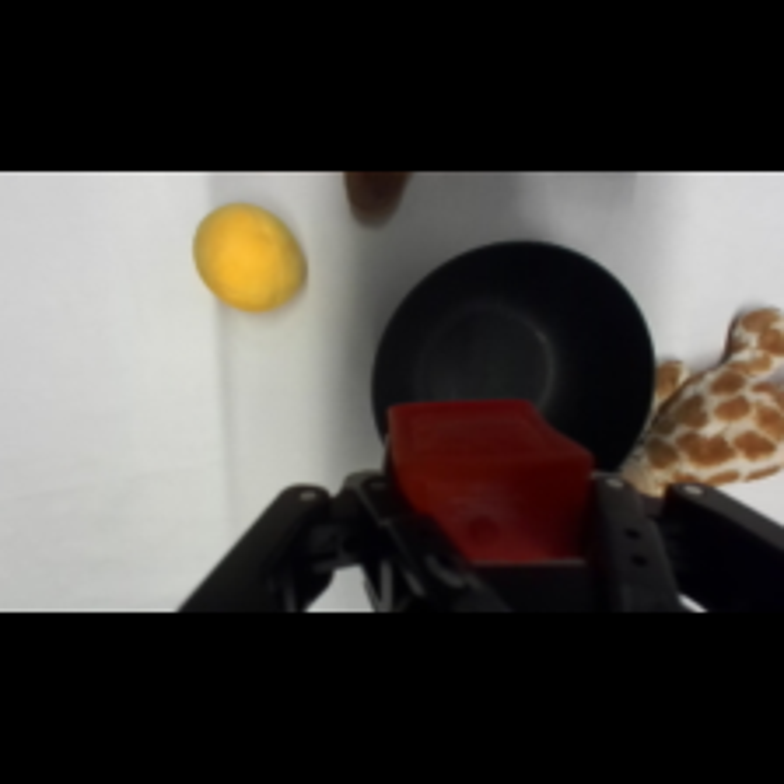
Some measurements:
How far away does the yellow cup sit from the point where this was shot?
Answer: Not visible
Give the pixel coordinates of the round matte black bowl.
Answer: 526,299
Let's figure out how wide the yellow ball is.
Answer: 6.0cm
